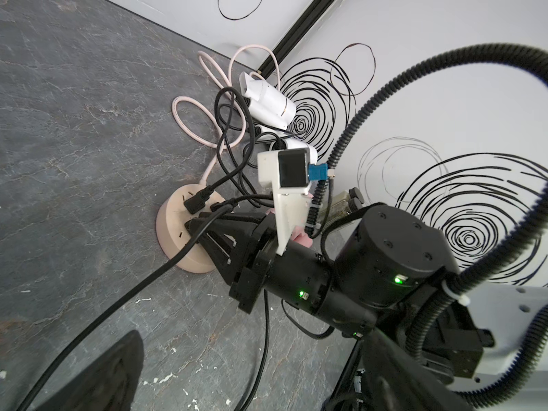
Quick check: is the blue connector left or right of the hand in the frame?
Right
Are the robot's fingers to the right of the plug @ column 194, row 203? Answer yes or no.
Yes
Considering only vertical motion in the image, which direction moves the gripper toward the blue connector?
Up
